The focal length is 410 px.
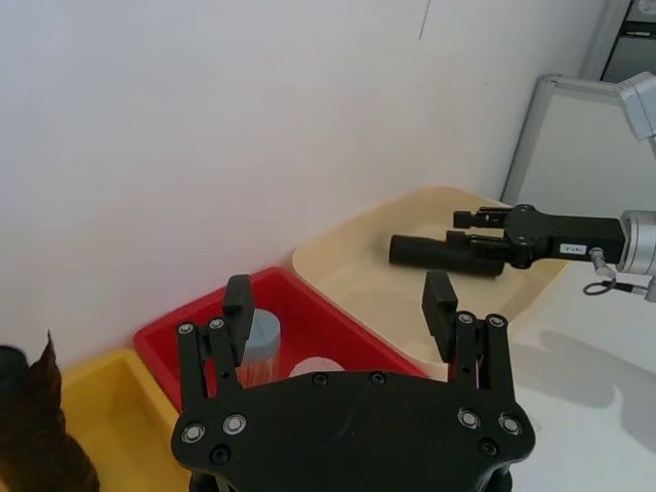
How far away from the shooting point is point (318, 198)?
0.53 m

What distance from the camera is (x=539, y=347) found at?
0.53 meters

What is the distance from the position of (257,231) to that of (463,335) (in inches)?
13.87

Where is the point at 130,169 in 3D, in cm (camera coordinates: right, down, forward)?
(-16.1, -6.4, 32.9)

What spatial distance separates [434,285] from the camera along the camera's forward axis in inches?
6.56

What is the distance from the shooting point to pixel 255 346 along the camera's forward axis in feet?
1.23

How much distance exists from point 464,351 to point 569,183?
35.98 inches

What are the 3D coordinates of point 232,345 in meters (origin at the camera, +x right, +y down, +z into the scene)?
(-0.035, 0.037, 0.149)

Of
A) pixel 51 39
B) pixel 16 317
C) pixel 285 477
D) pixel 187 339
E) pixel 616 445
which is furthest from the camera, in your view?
pixel 616 445

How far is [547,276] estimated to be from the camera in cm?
60.5

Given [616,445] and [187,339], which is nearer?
[187,339]

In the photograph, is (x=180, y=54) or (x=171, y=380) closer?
(x=180, y=54)

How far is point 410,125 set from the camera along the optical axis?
23.60 inches

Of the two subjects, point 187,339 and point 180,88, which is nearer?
point 187,339

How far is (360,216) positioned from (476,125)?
0.32 meters

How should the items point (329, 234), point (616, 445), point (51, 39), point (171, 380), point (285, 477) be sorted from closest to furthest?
point (285, 477), point (51, 39), point (171, 380), point (616, 445), point (329, 234)

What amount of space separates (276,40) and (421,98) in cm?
28.4

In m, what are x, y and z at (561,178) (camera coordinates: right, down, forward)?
(0.525, -0.154, 0.897)

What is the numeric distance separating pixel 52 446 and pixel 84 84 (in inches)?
9.72

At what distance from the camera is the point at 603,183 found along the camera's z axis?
85.1 cm

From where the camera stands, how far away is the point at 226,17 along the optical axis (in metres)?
0.33

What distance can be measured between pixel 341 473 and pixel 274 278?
404mm

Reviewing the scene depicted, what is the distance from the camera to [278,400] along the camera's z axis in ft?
0.37
